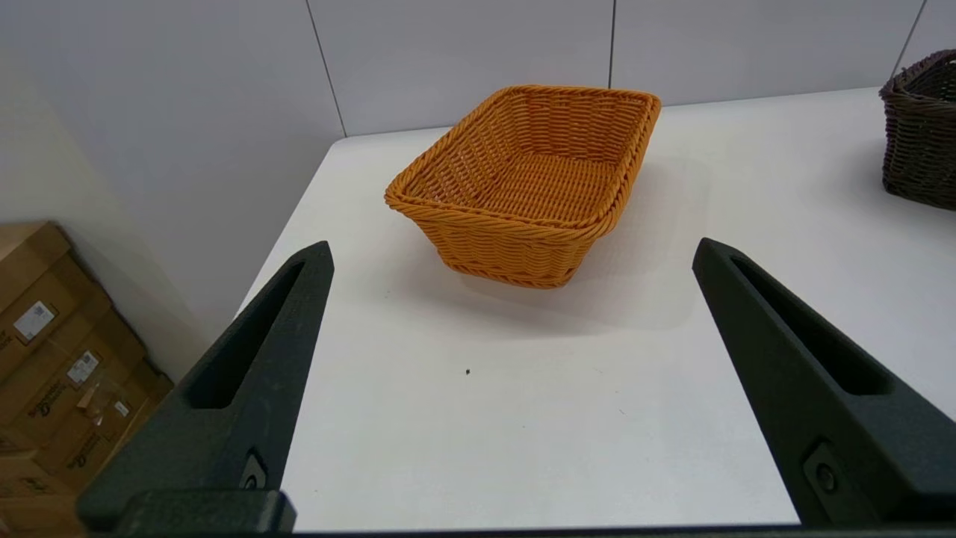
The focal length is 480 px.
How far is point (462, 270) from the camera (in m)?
0.46
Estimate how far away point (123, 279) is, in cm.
93.0
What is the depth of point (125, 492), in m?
0.06
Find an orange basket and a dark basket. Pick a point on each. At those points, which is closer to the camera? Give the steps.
Orange basket: pixel (512, 193), depth ≈ 54.3 cm
Dark basket: pixel (917, 94), depth ≈ 43.3 cm
Compare the depths: 43.3 < 54.3
Closer to the camera: dark basket
